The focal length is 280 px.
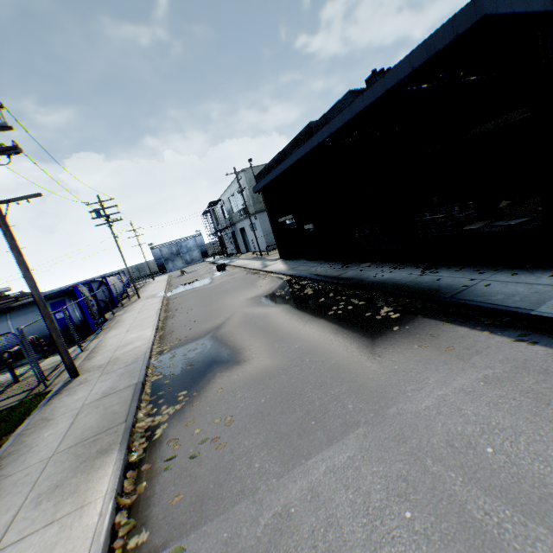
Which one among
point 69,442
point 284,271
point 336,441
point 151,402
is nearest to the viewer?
point 336,441

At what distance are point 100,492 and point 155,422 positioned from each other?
1681mm

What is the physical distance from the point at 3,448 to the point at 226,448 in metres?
5.64

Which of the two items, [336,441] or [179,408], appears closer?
[336,441]

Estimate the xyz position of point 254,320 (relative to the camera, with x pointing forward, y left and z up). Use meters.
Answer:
(10.34, 0.82, -1.66)

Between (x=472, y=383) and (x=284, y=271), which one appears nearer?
(x=472, y=383)

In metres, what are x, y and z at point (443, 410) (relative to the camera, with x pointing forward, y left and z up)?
(3.93, -2.38, -1.91)

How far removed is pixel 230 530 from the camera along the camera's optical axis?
3197 mm

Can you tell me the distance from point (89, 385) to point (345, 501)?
8288 mm

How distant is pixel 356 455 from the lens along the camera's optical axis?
144 inches

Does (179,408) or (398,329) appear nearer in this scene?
(179,408)

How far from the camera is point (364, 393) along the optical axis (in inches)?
187

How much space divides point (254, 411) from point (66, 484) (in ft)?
10.4

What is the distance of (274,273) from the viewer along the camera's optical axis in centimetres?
1859

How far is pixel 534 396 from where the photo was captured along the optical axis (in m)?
3.73

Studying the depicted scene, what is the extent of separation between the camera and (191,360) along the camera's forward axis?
331 inches

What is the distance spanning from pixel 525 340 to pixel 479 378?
1383mm

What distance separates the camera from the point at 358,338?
671cm

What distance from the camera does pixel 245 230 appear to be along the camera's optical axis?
130 feet

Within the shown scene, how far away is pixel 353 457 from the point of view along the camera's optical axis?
3.63 m

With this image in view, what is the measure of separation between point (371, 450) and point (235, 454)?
2047mm

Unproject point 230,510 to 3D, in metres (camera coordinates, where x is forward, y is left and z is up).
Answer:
(3.43, 0.57, -2.90)

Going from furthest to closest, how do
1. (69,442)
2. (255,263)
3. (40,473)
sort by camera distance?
(255,263)
(69,442)
(40,473)
